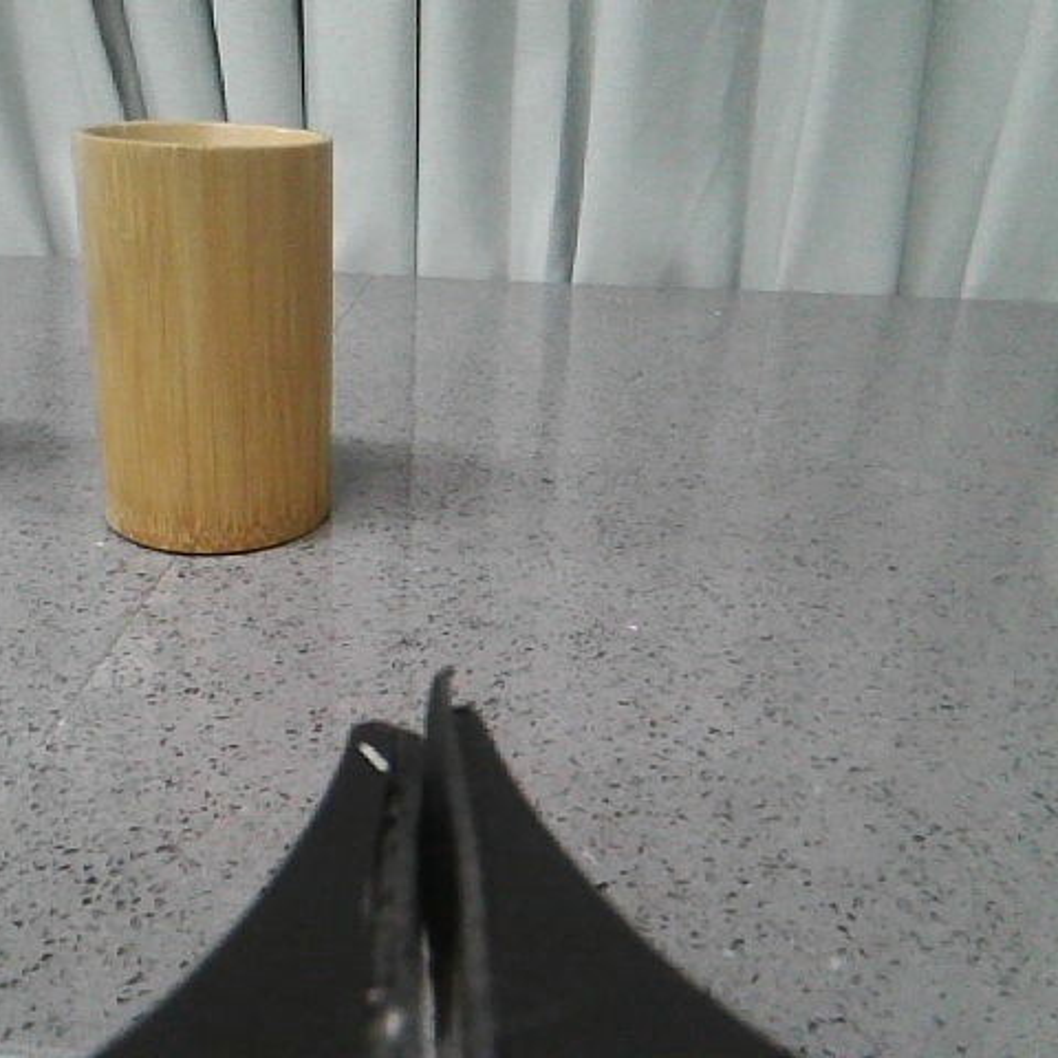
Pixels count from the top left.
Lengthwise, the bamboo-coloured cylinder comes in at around 0.148 m.
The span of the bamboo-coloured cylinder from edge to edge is 0.075 m.
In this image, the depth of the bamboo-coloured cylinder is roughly 0.316 m.
